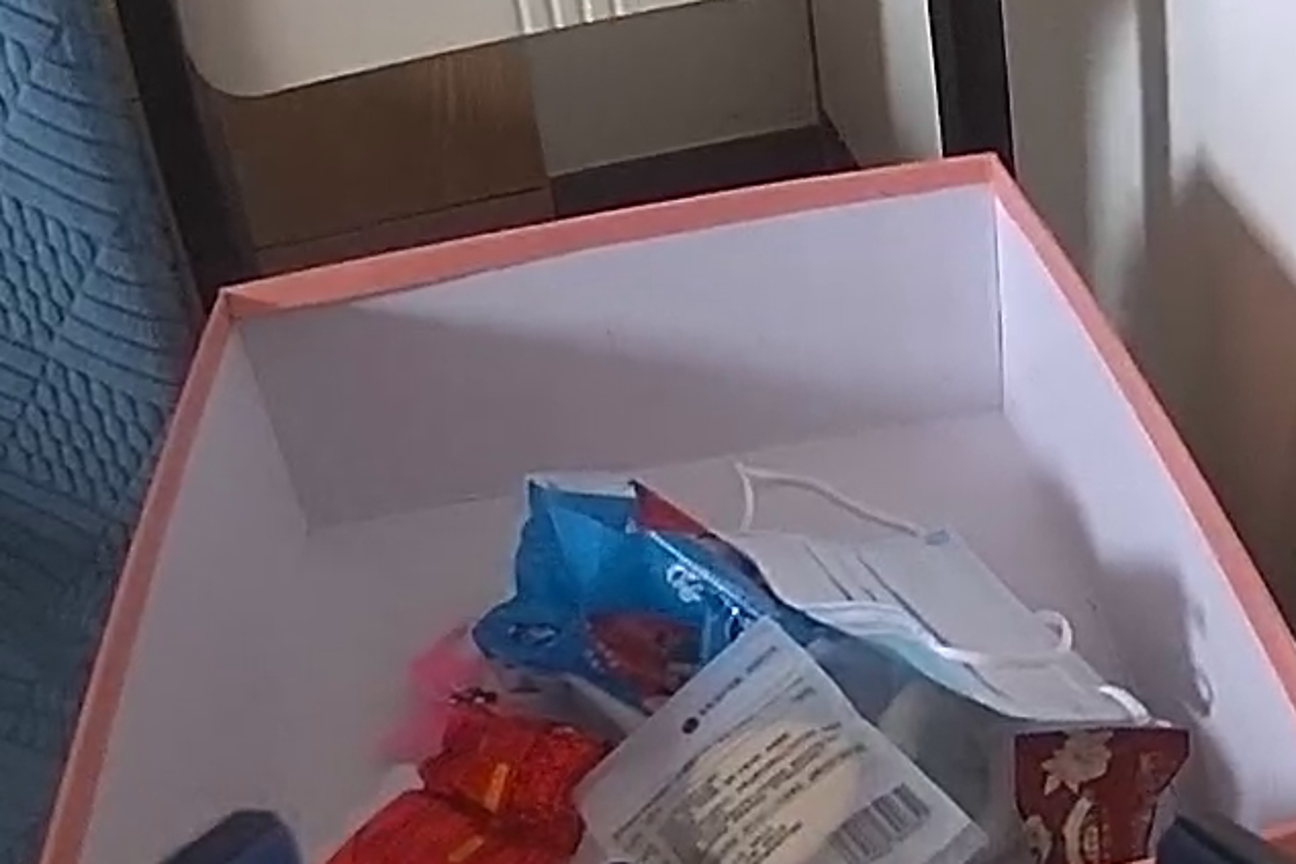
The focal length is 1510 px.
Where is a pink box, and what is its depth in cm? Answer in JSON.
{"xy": [892, 336], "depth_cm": 57.5}
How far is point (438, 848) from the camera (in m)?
0.442
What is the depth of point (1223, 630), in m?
0.359
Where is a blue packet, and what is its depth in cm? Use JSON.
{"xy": [630, 595], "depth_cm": 45.3}
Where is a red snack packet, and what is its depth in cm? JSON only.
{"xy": [1086, 789], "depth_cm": 37.0}
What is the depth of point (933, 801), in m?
0.381
